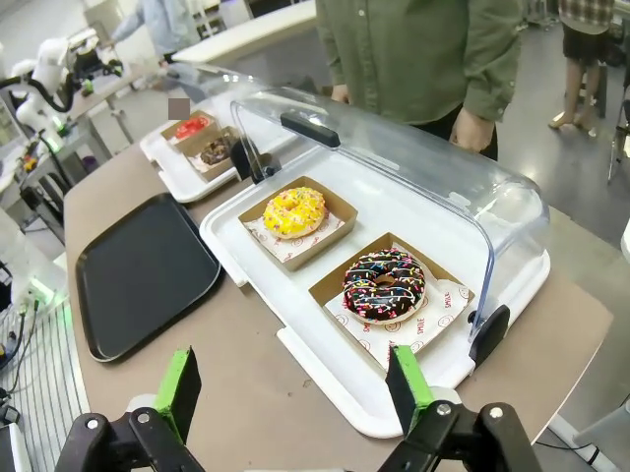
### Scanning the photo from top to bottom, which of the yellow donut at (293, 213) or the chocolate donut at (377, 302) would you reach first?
the yellow donut

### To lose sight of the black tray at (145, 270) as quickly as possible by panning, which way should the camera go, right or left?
right

